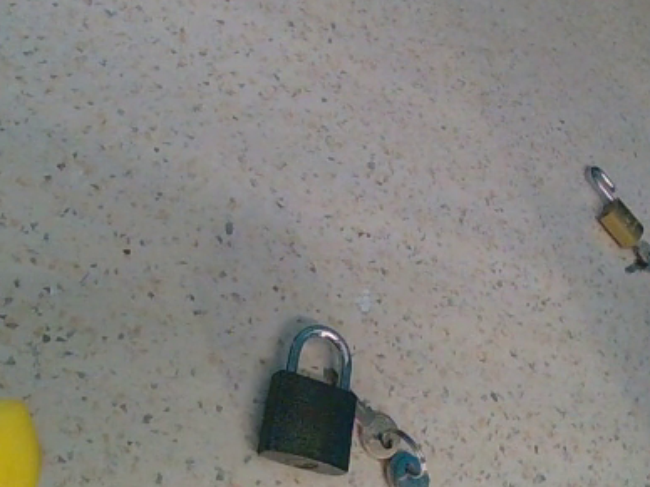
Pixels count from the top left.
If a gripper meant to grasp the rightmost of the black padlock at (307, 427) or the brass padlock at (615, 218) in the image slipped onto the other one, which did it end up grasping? the black padlock
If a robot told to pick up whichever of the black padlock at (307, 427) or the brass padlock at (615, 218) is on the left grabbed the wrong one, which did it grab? the brass padlock
